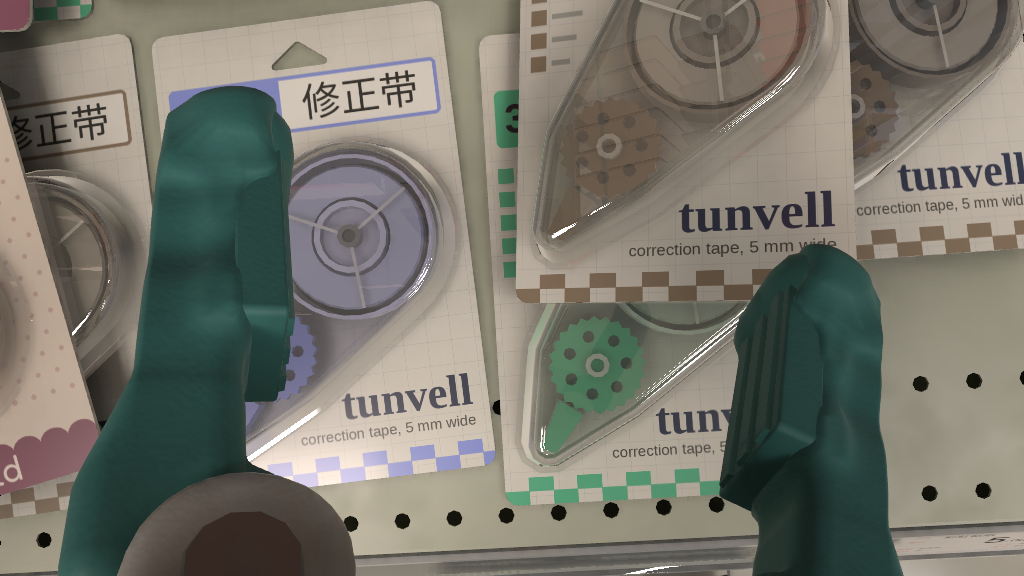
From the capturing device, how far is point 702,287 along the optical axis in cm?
22.2

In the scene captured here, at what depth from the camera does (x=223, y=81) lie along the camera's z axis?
0.26 meters

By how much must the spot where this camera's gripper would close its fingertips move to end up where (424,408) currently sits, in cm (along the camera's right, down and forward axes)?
(-3.1, 4.8, 12.8)

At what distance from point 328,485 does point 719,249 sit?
0.463ft

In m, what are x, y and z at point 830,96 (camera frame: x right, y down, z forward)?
(0.087, -0.053, 0.217)

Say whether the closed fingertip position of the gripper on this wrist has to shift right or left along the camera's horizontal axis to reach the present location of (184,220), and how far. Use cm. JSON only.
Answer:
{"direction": "left", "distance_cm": 4.1}

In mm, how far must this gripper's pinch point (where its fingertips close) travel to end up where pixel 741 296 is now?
114

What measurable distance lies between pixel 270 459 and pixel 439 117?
0.12m

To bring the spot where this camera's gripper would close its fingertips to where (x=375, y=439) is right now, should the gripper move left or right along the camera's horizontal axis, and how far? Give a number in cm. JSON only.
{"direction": "left", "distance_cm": 4.6}

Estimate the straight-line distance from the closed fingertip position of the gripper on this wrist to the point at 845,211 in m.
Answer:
0.12

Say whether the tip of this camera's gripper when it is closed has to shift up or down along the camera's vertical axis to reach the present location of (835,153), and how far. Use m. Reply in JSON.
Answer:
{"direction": "up", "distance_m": 0.027}

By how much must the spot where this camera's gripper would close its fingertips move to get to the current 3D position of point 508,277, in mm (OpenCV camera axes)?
(-4, 6, 129)

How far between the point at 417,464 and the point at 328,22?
145 mm

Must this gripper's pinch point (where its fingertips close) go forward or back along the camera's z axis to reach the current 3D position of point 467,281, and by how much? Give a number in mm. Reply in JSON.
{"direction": "forward", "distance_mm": 129}

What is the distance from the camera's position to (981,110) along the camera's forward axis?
0.795 feet

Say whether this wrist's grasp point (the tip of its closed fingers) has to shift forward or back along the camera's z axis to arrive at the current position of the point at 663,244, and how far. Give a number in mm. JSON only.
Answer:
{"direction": "forward", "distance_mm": 104}

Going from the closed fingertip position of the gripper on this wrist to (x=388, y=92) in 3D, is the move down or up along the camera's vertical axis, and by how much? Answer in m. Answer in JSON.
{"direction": "up", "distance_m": 0.053}

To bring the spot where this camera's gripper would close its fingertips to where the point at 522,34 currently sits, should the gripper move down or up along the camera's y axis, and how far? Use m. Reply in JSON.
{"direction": "up", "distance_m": 0.070}

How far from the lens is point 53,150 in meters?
0.26

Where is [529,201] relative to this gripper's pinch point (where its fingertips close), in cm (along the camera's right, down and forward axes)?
(0.2, -1.6, 11.8)
